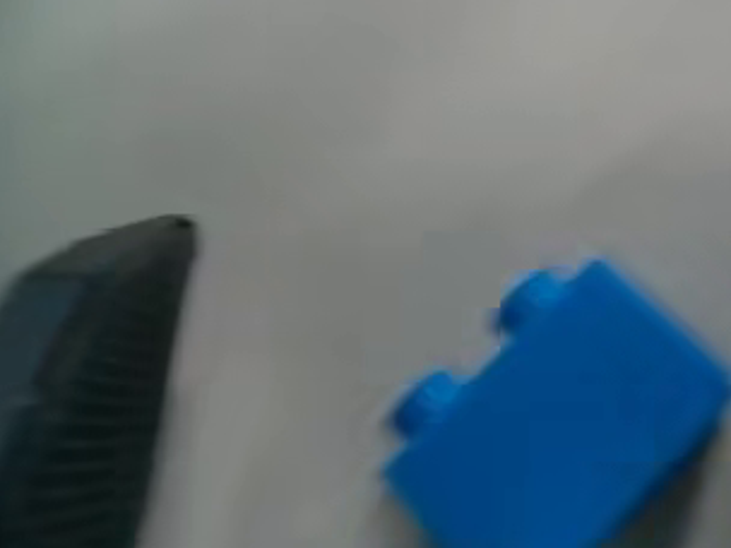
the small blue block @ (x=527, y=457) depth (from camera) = 0.09 m
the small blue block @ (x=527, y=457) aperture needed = 0.02 m
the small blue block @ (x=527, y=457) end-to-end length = 0.03 m
